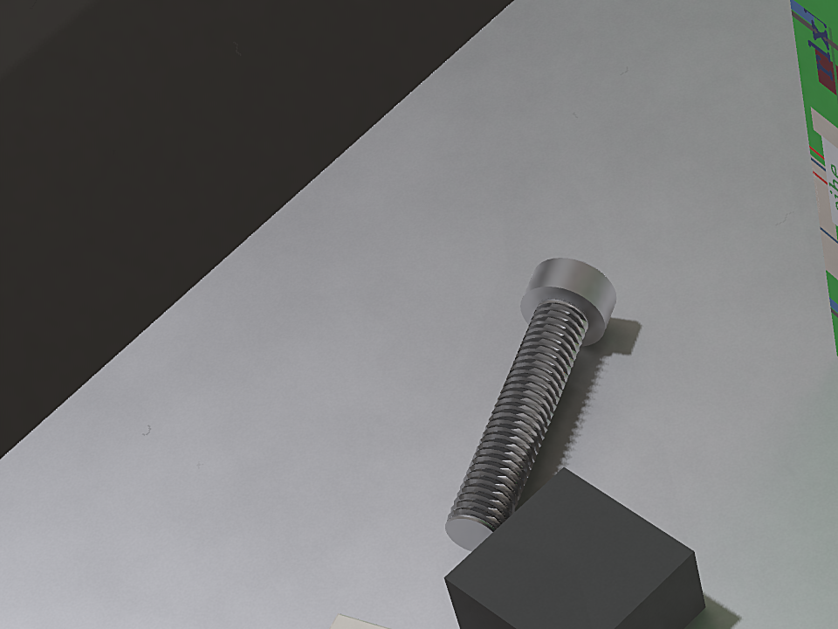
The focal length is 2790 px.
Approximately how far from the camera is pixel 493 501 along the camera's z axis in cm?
73.2

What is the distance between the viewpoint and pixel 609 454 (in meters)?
0.757

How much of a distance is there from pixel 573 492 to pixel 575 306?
7.1 cm

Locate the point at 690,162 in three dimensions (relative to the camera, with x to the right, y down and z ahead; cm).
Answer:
(8.1, -4.5, 82.6)

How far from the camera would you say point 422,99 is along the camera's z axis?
86.8cm

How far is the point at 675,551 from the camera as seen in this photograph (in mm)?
701

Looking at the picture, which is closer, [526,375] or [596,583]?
[596,583]

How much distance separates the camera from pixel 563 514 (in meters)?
0.716

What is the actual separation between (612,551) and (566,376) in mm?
74

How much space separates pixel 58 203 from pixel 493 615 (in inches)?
19.50

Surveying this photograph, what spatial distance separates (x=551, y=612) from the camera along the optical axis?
696 mm

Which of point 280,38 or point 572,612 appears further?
point 280,38

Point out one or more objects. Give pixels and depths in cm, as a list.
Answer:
- bolt (531,392): 75.2 cm

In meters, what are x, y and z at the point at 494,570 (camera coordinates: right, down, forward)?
(0.019, 0.065, 0.708)

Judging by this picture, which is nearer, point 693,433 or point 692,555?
point 692,555

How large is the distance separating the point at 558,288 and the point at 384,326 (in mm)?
62

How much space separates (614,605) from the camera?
69.3cm

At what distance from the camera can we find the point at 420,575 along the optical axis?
0.742m
